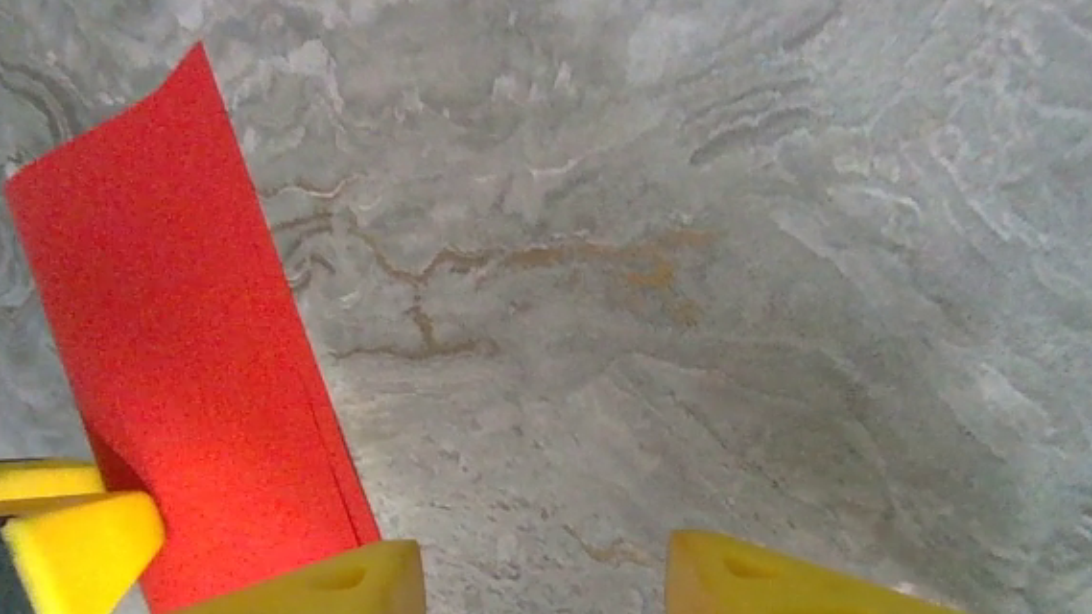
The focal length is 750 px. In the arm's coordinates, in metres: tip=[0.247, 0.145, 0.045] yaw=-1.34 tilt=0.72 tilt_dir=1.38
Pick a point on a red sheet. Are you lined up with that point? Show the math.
Red sheet: at (183, 346)
Going straight down, the gripper lands at: (668, 487)
Error right in the image ≈ -0.135 m
Error up in the image ≈ 0.006 m
Image right, in the arm's axes = (cos(yaw), sin(yaw)) = (cos(-1.34), sin(-1.34)) = (0.229, -0.973)
Image up, in the arm's axes = (-sin(yaw), cos(yaw)) = (0.973, 0.229)
Move = error right × image right + error up × image up = -0.135 × (0.229, -0.973) + 0.006 × (0.973, 0.229) = (-0.025, 0.133) m
New position = tip + move = (0.247, 0.145) + (-0.025, 0.133) = (0.222, 0.278) m
Distance to move = √((-0.025)² + 0.133²) = 0.135 m
Lined up (within 0.02 m)? 0.135 ≥ 0.02, so no
